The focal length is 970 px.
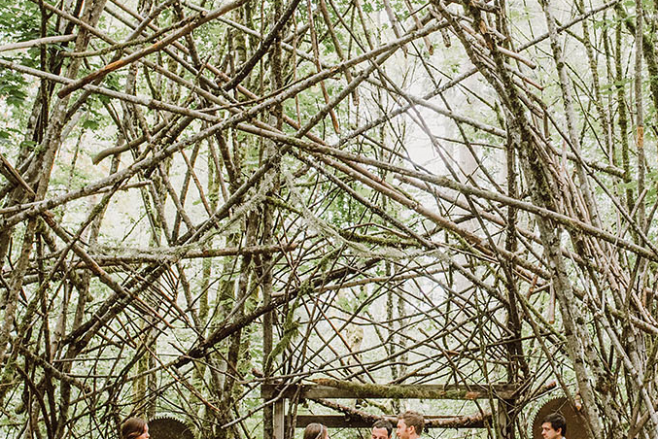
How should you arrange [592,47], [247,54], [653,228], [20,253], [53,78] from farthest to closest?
[653,228]
[247,54]
[592,47]
[20,253]
[53,78]

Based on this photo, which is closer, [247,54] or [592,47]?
[592,47]

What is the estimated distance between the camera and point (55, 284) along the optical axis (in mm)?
7369

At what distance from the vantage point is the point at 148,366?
8.88 metres

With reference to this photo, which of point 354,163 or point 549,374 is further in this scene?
point 549,374

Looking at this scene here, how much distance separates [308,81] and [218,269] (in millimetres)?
6664

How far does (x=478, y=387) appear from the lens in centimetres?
883

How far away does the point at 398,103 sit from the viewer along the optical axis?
7.17m

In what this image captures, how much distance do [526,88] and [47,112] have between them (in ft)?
9.20

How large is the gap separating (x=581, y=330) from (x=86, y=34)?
3102mm

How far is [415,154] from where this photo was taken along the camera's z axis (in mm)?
20335

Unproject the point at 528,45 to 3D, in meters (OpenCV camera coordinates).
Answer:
(1.13, -0.99, 5.36)

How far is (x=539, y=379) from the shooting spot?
30.5ft

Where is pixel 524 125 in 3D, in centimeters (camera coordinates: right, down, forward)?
(95, -46, 463)

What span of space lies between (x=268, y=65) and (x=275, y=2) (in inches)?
26.5

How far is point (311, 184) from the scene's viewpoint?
317 inches

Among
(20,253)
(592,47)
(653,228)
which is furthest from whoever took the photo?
(653,228)

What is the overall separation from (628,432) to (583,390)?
336 millimetres

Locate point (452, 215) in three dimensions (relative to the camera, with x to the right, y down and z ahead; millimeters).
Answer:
(1021, -39, 7911)

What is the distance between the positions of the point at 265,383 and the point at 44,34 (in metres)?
4.03

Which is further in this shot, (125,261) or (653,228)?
(653,228)

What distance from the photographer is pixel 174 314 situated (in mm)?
8050

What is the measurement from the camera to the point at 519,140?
482 cm
